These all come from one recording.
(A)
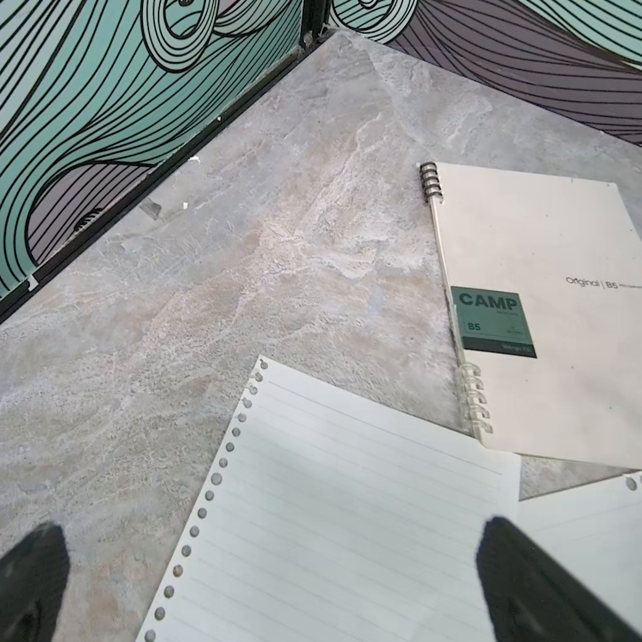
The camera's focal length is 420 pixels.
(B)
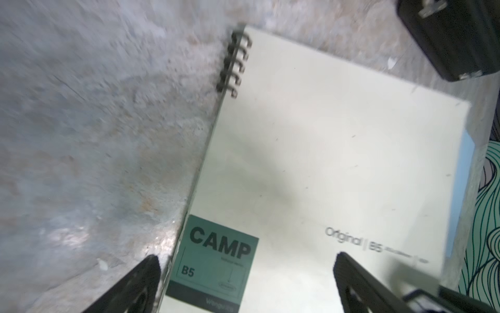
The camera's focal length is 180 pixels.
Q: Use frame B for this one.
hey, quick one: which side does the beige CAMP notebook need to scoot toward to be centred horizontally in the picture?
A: left
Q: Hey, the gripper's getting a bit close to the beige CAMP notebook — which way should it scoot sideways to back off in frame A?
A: left
